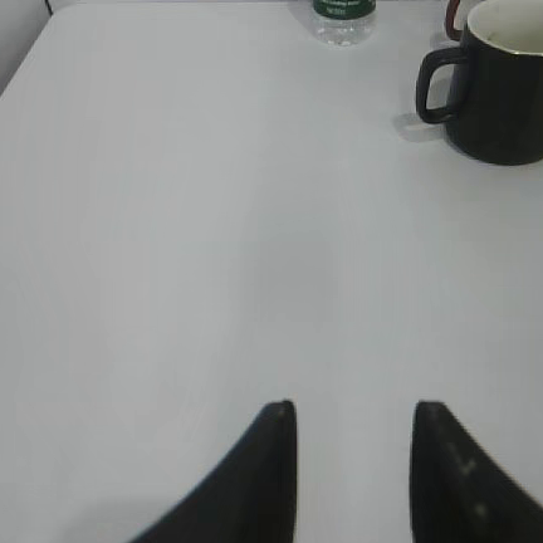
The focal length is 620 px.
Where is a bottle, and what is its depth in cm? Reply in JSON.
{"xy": [345, 21], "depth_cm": 54.7}
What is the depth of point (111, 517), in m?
0.283
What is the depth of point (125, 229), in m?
0.408
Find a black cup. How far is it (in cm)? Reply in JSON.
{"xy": [518, 59], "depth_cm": 39.9}
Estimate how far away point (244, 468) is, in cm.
9.1
